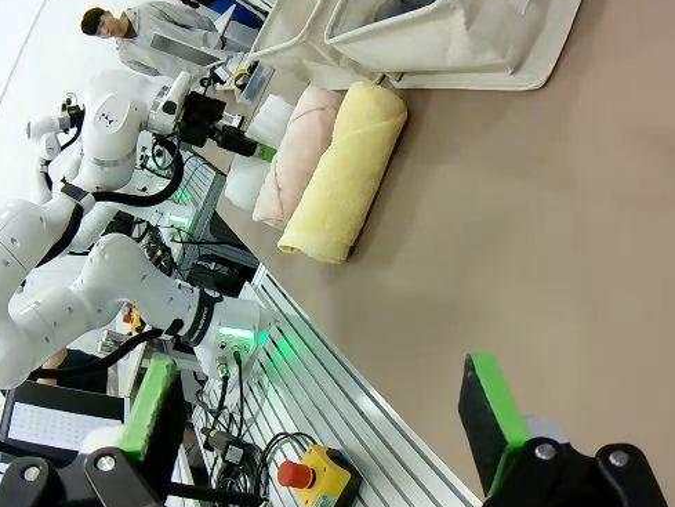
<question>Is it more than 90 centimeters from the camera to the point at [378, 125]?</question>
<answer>no</answer>
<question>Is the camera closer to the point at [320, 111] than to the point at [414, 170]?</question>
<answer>no</answer>
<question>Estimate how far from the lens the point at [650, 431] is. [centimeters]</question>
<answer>Measured from the camera, the point at [650, 431] is 24.6 centimeters away.</answer>
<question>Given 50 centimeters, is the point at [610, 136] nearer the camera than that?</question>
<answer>yes</answer>
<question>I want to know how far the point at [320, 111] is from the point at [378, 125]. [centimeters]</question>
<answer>As the crow flies, the point at [320, 111] to the point at [378, 125] is 16.3 centimeters.</answer>
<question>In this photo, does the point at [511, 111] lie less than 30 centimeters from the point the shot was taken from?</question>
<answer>no</answer>
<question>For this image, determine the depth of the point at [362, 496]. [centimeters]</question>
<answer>As far as I can tell, the point at [362, 496] is 64.1 centimeters from the camera.</answer>
